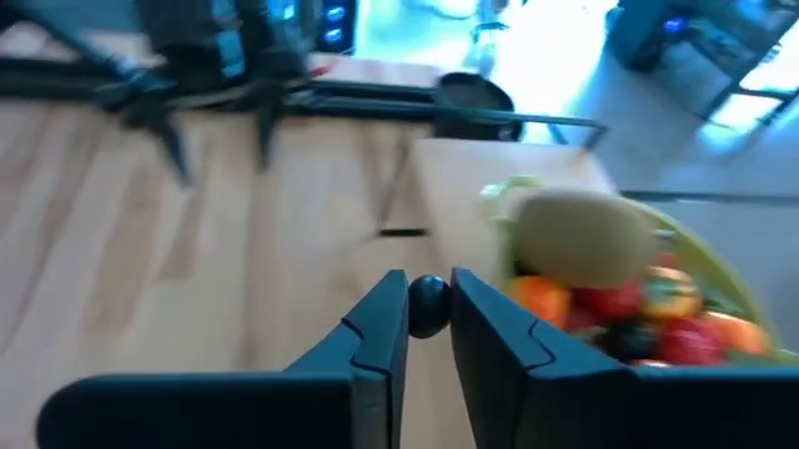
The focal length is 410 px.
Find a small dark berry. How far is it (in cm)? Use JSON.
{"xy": [426, 306], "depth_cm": 10.1}
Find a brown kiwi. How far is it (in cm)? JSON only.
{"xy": [577, 235], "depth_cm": 19.5}
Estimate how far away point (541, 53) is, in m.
2.931
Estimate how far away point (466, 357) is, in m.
0.088
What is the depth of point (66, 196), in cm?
44.6
